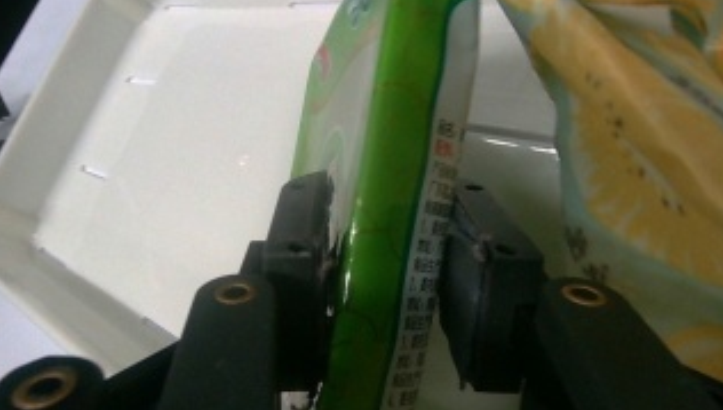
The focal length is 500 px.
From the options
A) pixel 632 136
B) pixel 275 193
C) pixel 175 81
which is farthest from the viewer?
pixel 175 81

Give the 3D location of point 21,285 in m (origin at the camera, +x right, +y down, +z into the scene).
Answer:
(-0.174, 0.041, 0.243)

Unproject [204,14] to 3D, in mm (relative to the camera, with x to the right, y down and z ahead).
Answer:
(-97, -118, 300)

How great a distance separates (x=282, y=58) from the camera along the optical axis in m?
0.25

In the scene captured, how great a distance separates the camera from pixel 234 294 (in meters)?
0.07

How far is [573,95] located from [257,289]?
5.4 cm

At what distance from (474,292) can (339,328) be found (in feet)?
0.07

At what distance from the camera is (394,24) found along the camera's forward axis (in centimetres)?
7.7

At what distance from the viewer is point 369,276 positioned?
8.1 cm

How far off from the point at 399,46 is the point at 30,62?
45.3cm

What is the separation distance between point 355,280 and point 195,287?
163 mm

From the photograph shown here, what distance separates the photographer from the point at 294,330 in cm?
7.9

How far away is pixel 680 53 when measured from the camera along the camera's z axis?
8.1 cm

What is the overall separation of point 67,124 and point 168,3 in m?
0.10

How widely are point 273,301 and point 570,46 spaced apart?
0.178 feet

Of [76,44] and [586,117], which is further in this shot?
[76,44]

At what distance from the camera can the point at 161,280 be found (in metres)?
0.24

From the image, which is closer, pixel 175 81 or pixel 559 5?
pixel 559 5

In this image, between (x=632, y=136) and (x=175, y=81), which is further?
(x=175, y=81)

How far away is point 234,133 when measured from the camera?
0.25m

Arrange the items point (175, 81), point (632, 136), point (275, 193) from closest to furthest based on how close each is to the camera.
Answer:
point (632, 136) → point (275, 193) → point (175, 81)

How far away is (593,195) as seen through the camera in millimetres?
87

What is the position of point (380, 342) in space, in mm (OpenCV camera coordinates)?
(3, 22, 82)
